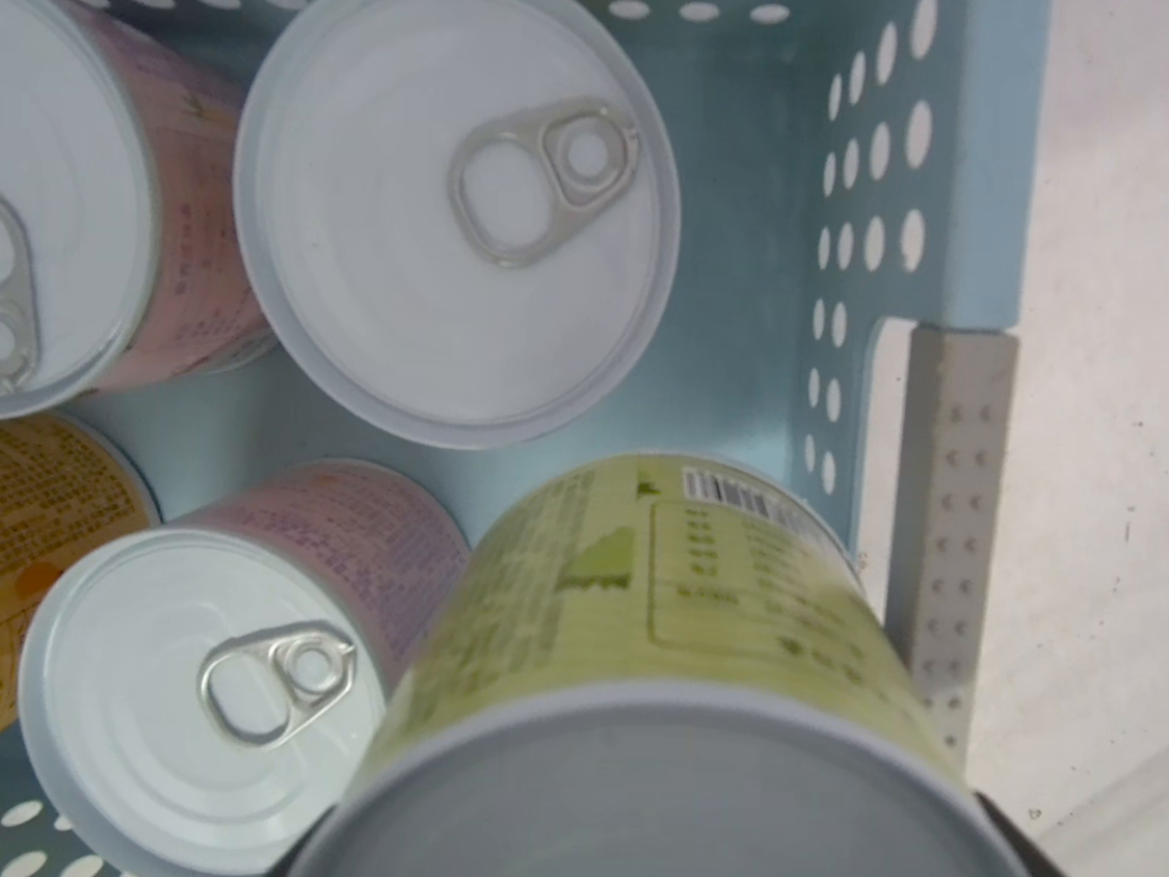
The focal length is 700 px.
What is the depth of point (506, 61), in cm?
11.7
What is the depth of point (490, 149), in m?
0.120
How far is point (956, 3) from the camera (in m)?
0.096
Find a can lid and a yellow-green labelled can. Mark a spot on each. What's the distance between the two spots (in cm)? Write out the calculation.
Can lid: at (456, 158), depth ≈ 11.9 cm
Yellow-green labelled can: at (657, 569), depth ≈ 7.6 cm
Gap in the image plane ≈ 6.7 cm
Depth gap = 11.9 − 7.6 = 4.3 cm
Distance = √(gap in the image plane² + depth gap²) = √(6.7² + 4.3²) = 8.0 cm
